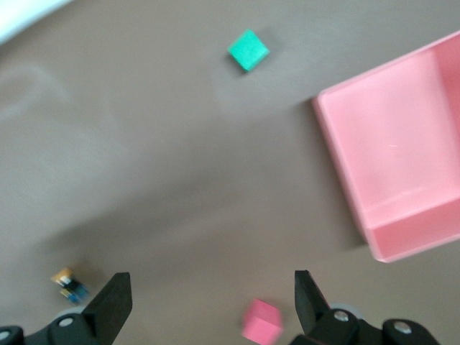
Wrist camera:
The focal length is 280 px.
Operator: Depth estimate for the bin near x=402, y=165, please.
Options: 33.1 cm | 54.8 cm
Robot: 54.8 cm
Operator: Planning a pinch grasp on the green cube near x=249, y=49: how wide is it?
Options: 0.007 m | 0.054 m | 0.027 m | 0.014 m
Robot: 0.054 m
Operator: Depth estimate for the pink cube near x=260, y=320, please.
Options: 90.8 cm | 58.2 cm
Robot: 58.2 cm
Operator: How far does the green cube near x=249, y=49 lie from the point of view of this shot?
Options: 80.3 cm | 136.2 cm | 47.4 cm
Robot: 47.4 cm
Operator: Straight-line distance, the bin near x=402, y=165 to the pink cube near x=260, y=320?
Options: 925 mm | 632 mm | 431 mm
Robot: 431 mm
